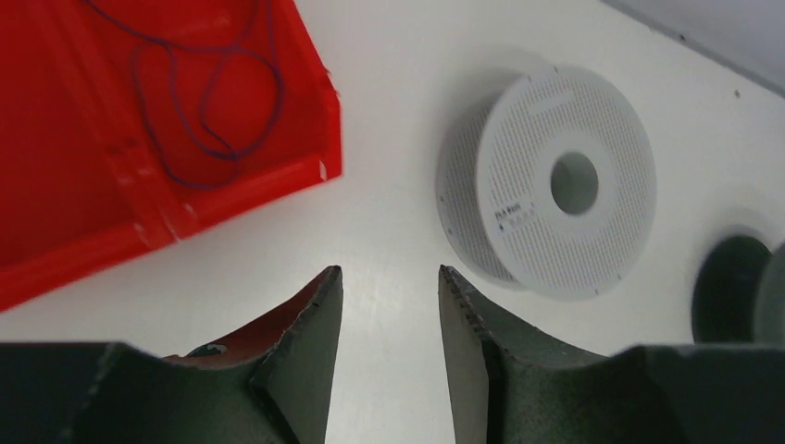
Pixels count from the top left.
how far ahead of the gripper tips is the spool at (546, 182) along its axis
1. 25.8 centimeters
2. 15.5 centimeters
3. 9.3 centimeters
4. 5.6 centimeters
2
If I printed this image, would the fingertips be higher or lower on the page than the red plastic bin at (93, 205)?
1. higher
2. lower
2
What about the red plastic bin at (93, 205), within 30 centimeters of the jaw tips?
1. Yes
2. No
1
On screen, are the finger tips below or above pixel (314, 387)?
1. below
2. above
2
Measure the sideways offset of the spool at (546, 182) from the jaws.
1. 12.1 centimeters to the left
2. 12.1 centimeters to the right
2
